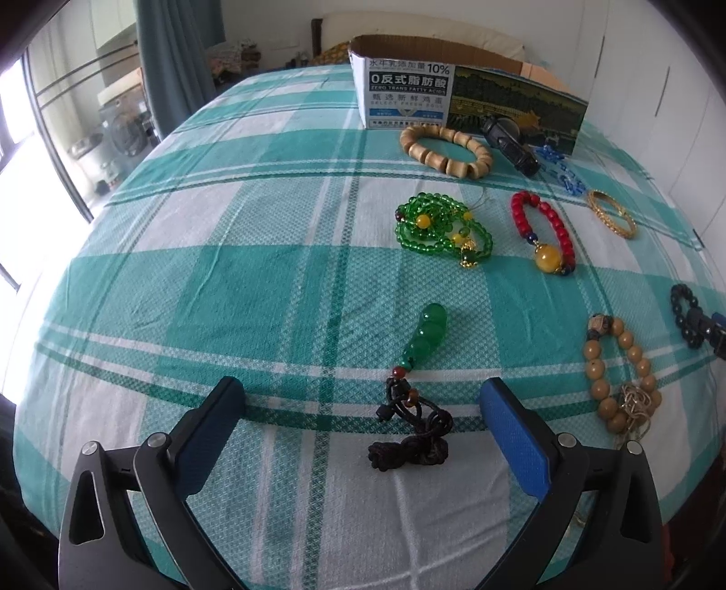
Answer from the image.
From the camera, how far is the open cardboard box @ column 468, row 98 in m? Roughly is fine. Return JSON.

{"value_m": 0.21}

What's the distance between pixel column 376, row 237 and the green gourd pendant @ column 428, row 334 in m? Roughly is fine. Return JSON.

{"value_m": 0.07}

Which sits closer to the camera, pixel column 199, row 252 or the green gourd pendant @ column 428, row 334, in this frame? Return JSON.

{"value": "green gourd pendant @ column 428, row 334"}

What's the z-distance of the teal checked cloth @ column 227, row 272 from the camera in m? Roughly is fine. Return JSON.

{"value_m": 0.14}

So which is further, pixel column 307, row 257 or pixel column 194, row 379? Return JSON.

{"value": "pixel column 307, row 257"}

